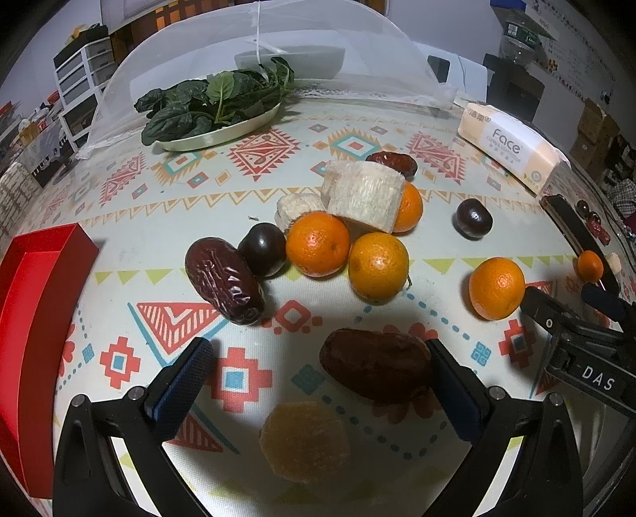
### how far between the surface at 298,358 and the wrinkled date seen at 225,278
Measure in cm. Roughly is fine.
5 cm

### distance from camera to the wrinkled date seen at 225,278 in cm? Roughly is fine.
10 cm

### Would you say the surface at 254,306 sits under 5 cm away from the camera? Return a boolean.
False

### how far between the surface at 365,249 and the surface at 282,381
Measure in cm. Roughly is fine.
7 cm

